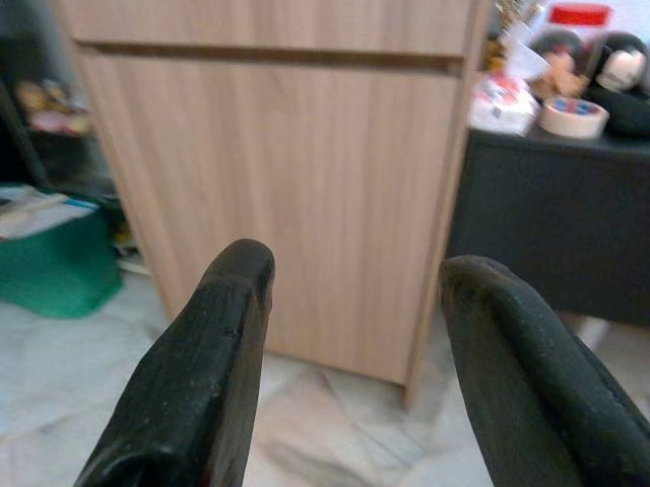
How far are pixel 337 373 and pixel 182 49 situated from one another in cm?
74.8

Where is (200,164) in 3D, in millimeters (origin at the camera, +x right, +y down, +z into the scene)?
(-211, -132, 667)

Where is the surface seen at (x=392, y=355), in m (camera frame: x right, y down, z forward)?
(0.123, 0.216, 0.807)

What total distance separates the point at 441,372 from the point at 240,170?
67.6cm

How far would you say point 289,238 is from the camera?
27.74 inches

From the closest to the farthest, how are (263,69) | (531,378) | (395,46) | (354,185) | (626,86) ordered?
(531,378) → (395,46) → (263,69) → (354,185) → (626,86)

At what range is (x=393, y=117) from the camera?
52.4 centimetres

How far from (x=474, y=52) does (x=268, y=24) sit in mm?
248

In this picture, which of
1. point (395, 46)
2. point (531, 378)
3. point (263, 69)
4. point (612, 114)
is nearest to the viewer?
point (531, 378)

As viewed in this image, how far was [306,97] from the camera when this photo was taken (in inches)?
21.37

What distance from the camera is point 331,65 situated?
1.670ft

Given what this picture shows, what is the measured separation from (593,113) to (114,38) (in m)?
0.759

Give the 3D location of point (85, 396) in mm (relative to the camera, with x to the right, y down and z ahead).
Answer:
(-558, 343, 930)

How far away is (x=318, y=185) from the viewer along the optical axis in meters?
0.620

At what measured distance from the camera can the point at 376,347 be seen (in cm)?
80.7

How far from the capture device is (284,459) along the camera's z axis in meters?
0.817

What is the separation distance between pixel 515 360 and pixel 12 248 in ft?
3.906

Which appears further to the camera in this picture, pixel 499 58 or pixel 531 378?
pixel 499 58

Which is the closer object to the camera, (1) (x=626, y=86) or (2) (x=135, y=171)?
(2) (x=135, y=171)

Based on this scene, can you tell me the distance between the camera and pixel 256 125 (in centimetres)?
59.1

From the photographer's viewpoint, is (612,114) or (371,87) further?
(612,114)

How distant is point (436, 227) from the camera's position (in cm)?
60.4

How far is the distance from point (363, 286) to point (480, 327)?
2.112 feet
